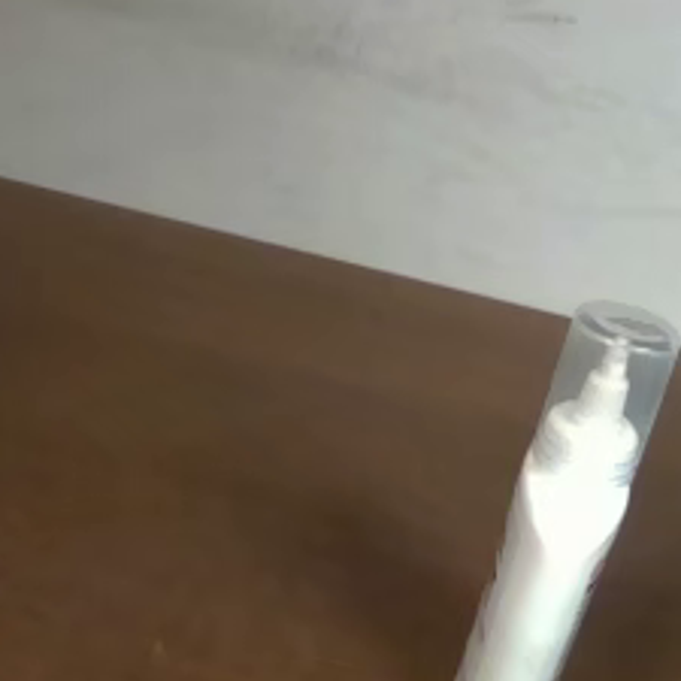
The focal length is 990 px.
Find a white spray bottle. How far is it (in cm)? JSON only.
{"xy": [621, 346], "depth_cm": 25.6}
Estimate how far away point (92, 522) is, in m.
0.368
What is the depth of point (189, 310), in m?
0.530
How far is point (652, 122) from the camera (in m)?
0.572
